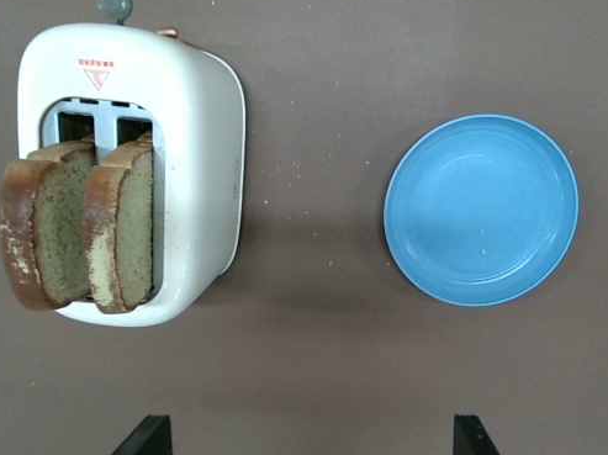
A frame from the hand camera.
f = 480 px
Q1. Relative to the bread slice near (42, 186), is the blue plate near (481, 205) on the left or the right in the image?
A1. Right

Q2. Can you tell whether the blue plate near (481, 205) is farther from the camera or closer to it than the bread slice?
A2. Farther

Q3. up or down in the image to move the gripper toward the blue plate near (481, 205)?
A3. Up

